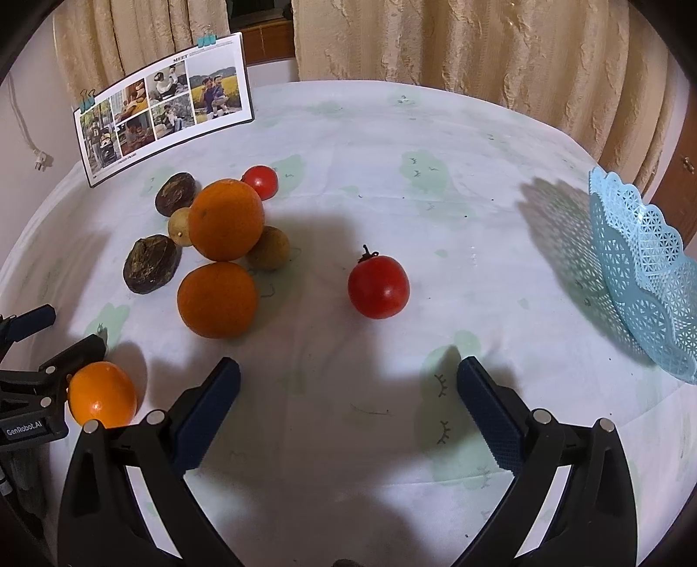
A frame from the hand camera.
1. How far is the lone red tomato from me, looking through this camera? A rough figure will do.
11 cm.
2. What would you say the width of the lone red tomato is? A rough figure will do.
3 cm.
